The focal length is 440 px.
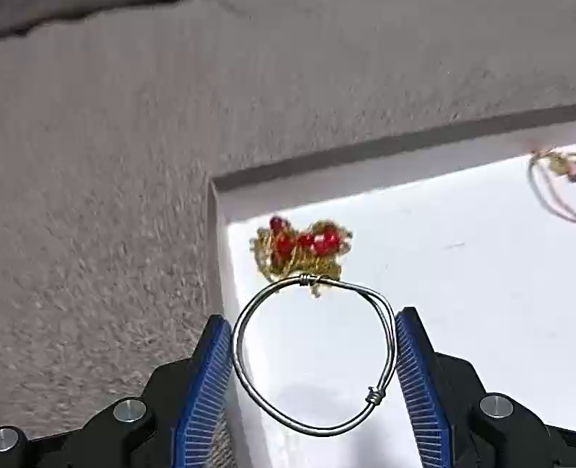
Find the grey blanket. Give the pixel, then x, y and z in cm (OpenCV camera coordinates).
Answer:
(27, 244), at (-17.3, 0.8, 25.8)

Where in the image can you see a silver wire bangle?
(380, 307)

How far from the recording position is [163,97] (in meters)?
0.36

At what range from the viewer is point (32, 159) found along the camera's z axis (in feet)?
1.05

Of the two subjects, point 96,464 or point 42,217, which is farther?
point 42,217

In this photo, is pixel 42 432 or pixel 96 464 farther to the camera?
pixel 42 432

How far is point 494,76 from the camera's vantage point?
34.1 centimetres

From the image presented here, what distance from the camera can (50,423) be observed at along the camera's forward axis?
181 millimetres

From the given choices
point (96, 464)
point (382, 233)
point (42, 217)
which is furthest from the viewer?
point (42, 217)

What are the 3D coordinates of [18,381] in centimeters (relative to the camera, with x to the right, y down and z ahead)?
(-14.4, 7.9, 19.5)

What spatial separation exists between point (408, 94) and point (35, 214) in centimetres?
29.3

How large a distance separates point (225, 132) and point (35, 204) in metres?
0.15

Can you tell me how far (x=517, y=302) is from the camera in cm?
20.0

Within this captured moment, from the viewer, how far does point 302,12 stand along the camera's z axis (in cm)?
45.5

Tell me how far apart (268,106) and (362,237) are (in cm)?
14.6

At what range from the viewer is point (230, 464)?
168 millimetres

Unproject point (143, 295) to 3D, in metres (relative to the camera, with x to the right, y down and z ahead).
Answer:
(-0.078, 0.033, 0.229)

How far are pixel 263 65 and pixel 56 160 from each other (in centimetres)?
19.7

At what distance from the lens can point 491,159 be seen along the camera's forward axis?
0.859ft
